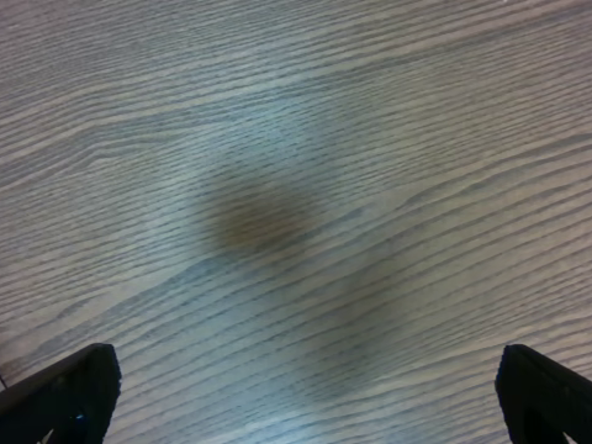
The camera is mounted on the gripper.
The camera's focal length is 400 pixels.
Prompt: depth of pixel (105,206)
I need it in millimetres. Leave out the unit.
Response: 254

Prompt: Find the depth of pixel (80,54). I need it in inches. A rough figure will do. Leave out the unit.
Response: 10

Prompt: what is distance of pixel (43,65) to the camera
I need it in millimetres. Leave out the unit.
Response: 243

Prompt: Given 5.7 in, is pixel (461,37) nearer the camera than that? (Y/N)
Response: N

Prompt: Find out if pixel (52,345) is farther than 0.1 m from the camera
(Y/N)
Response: Y

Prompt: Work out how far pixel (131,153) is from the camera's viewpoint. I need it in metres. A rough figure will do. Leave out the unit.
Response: 0.25

